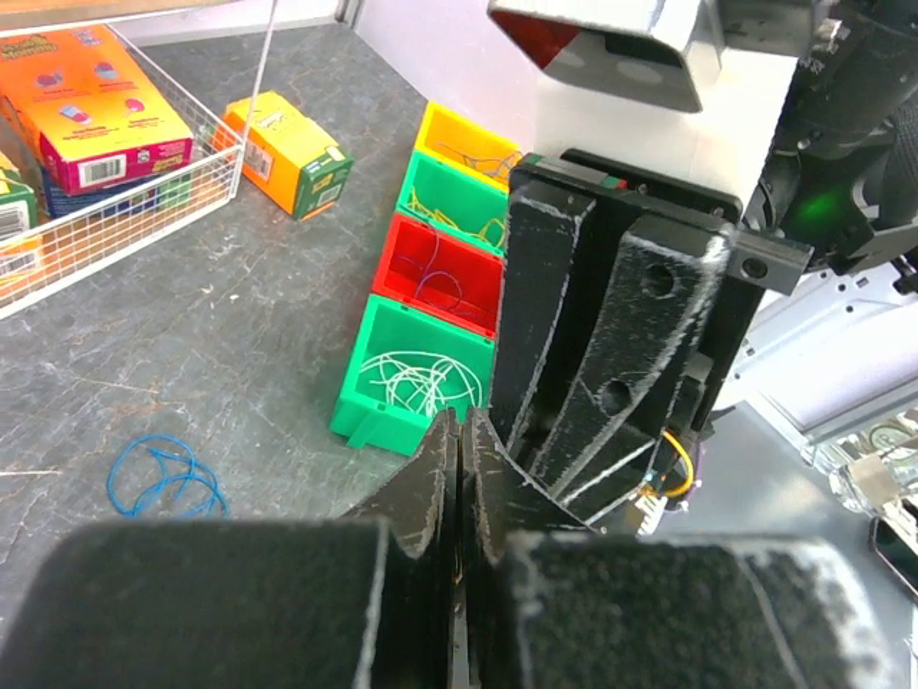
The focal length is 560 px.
Which image half, right or left, should the arm drop a lid in so it shares a side with the orange box located at (88, 111)? Answer: Left.
Of the two sideways gaps around the sponge box located at (294, 161), is the gap to the left border the smaller one? Answer: Yes.
Does hugging the right side of the frame give more or less clearance from the sponge box located at (294, 161) than hugging the left side? Answer: More.
